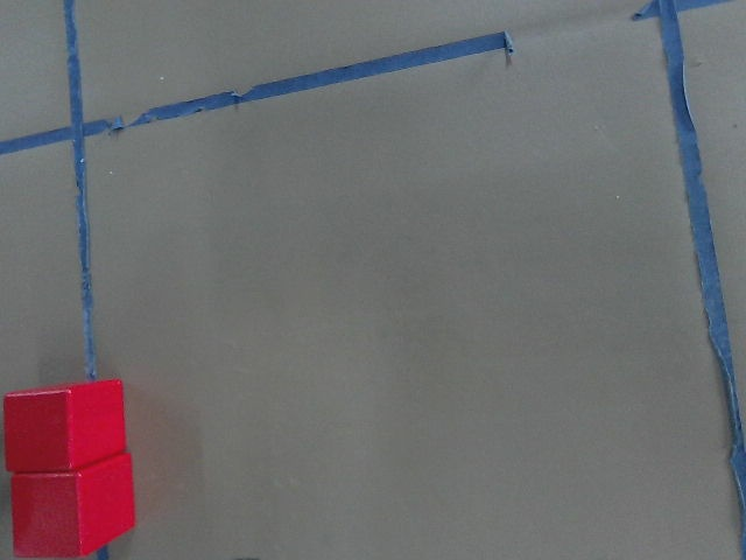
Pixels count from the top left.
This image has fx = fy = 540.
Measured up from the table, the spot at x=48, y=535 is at 52 millimeters.
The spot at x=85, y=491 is 44 millimeters above the table.
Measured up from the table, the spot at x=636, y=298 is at 0 millimeters.
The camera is 331 millimeters above the table.
